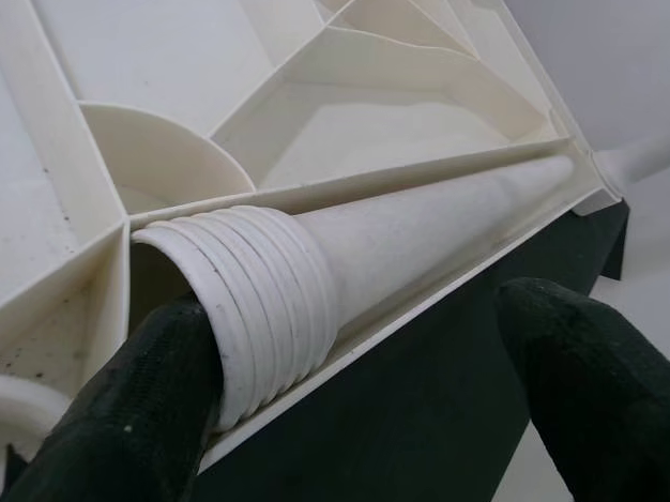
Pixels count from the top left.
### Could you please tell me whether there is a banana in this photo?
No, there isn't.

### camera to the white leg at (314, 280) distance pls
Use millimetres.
89

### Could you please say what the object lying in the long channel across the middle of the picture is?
It is a white, tapered plastic leg with a ridged, hollow wide end.

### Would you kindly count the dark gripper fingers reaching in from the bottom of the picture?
There are two dark gripper fingers.

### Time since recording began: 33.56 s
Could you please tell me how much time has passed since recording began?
33.56 s

